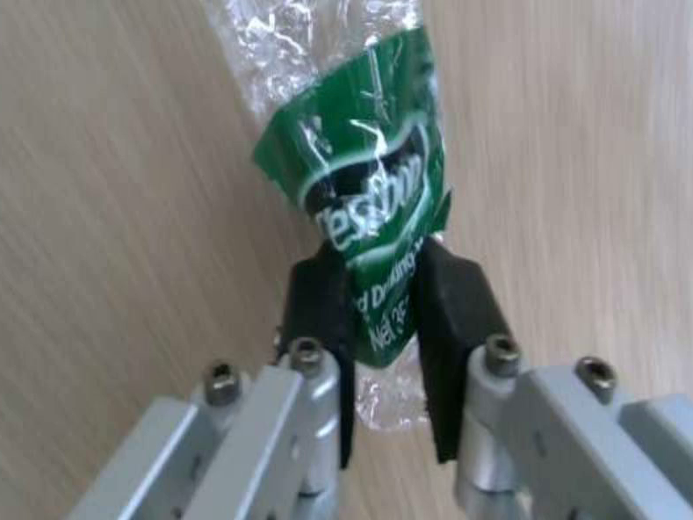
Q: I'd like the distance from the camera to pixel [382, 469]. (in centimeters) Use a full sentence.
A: Pixel [382, 469] sits 17.7cm from the camera.
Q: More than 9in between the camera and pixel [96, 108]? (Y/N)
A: N
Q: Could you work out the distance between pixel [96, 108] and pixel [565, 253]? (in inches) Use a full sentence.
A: The vector from pixel [96, 108] to pixel [565, 253] has a length of 8.6in.
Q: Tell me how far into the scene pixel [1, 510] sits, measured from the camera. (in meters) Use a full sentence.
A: The range from the camera to pixel [1, 510] is 0.126m.
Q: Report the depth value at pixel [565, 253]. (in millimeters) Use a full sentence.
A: The distance from the camera to pixel [565, 253] is 224mm.
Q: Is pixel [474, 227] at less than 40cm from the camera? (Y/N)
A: Y
